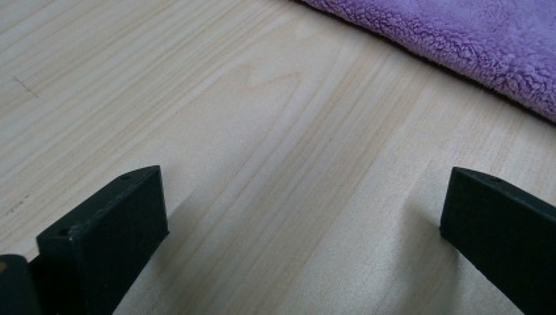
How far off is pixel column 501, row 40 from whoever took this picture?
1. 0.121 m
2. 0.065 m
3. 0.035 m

1

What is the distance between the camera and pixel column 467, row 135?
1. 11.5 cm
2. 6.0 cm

1

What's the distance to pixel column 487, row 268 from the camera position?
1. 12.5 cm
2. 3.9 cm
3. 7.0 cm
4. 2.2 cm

3

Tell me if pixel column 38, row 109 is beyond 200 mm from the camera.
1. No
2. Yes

1

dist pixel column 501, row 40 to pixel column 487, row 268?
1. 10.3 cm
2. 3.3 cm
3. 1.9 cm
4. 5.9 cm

1

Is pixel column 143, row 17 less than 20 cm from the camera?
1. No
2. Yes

2

